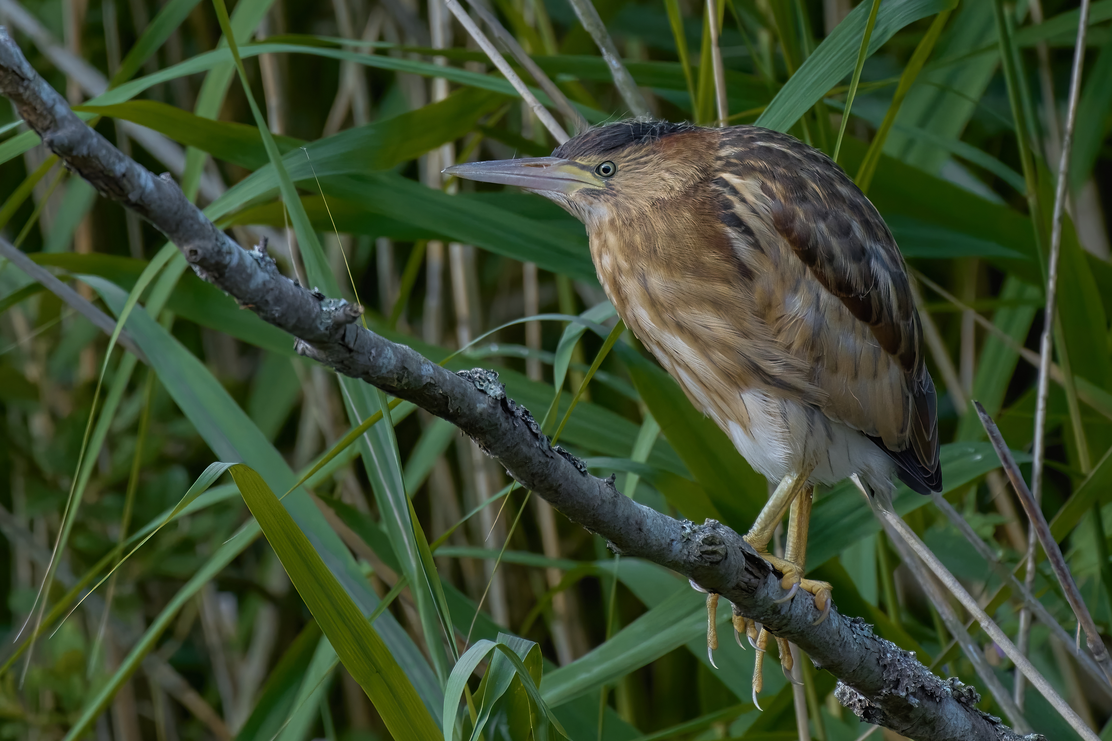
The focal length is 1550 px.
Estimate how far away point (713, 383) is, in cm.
58.4
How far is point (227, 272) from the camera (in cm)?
34.2
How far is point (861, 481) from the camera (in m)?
0.58
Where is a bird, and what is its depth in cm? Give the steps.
Position in the image: (756, 310)
Endpoints: (627, 123), (885, 497)
Size in pixels = sqrt((885 - 627)^2 + (497 - 123)^2) = 454 px
True size: about 17.0 cm
Distance = focal length * true size / size in pixels = 1550 * 17.0 / 454 = 58.0 cm
